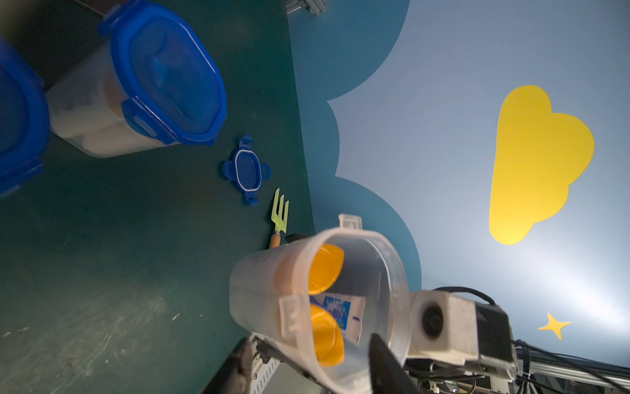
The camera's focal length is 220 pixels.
For the fingers to point right at the blue lid at pixel 176,105, the wrist-cam view says move up.
Relative to the camera, the blue lid at pixel 176,105 sits at a depth of 0.161 m.
In the left-right direction, the blue lid at pixel 176,105 is displaced from the claw by 0.098 m left.
